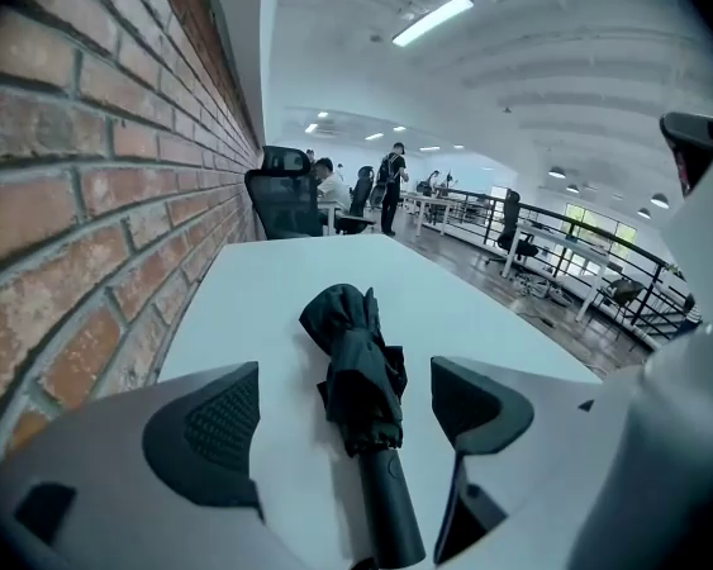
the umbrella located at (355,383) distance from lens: 15.2 cm
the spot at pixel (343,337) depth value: 19.0 cm
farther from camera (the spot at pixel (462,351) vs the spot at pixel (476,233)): The spot at pixel (476,233)
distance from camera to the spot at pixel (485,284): 203.6 cm
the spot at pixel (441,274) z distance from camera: 47.3 cm
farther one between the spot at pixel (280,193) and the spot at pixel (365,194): The spot at pixel (365,194)
